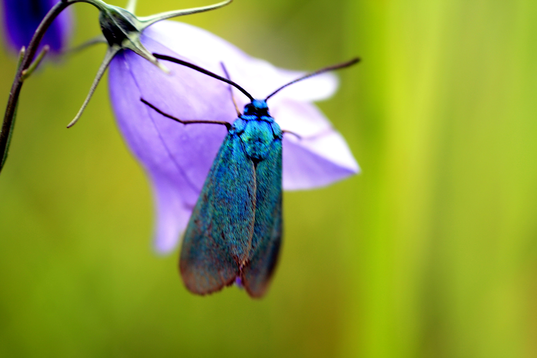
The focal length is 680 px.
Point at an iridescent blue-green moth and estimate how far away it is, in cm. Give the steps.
Location: (237, 202)
Edge pixels: (218, 290), (252, 99)
Span in the image = sqrt((252 - 218)^2 + (290 - 99)^2) = 194 px
True span: about 1.4 cm
Depth = focal length * true span / span in the image = 680 * 1.4 / 194 = 4.9 cm
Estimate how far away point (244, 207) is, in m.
0.05
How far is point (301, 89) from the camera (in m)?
0.06
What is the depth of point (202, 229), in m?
0.05
